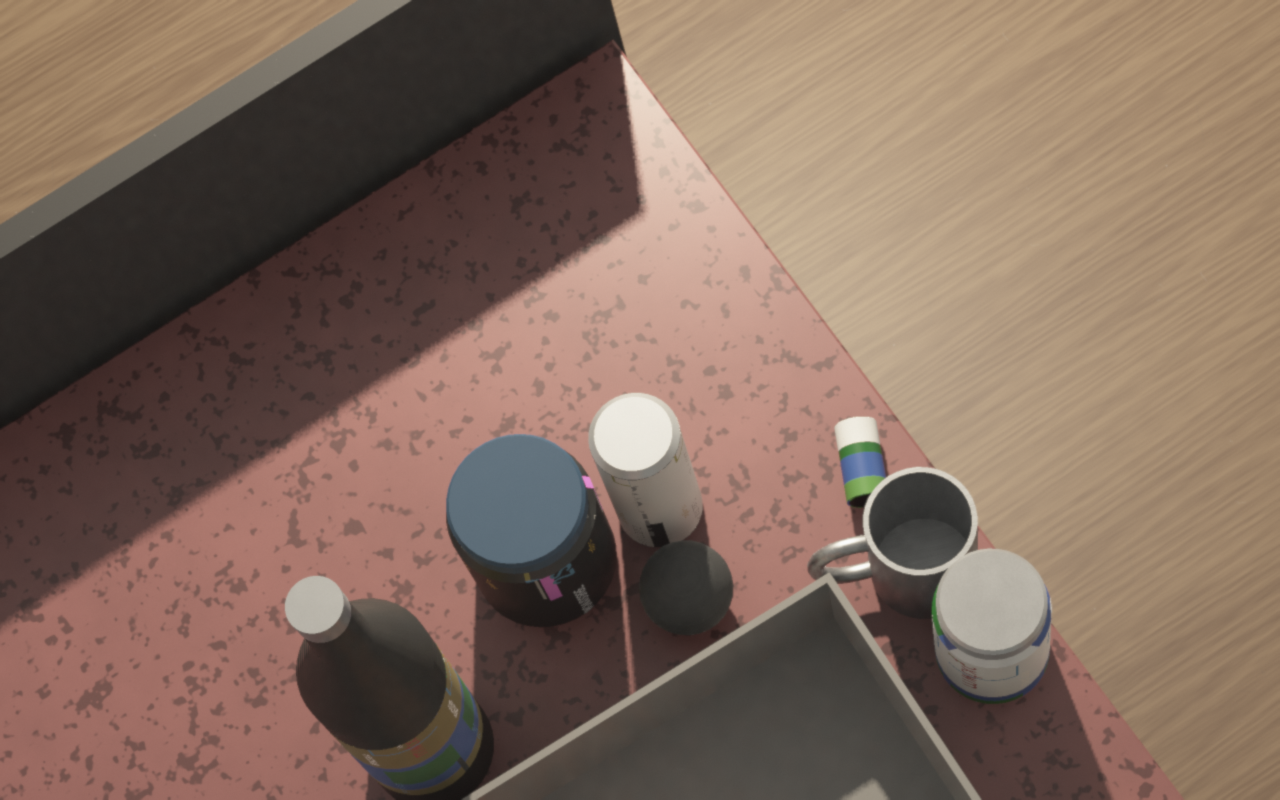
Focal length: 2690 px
1. Nearer to camera: the can near (646,469), or the spot at pixel (990,517)?
the can near (646,469)
2. In this picture, how far from the camera is the ball near (686,587)?
1.58 metres
3. The spot at pixel (984,522) vs the jar near (531,530): is the first one farther from the camera? (Y/N)
Y
